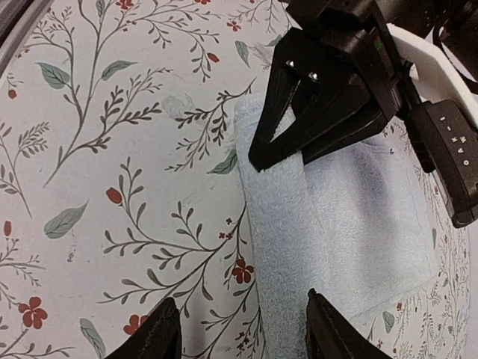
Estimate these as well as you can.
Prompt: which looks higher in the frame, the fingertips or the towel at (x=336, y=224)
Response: the towel at (x=336, y=224)

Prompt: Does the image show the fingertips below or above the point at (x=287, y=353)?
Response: above

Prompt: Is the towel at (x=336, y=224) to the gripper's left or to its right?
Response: right

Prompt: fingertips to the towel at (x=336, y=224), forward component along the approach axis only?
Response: 83 mm

